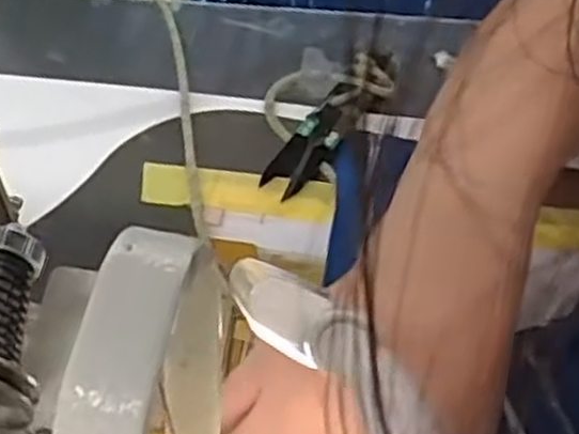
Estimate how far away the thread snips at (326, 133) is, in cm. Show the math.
Opposite edges: (394, 62), (282, 198)
Actual span ~ 9.3 cm
Span in pixels = sqrt((394 - 282)**2 + (198 - 62)**2) = 176 px
Focal length ~ 840 px
Depth = focal length * actual span / span in pixels = 840 * 9.3 / 176 = 44.4 cm
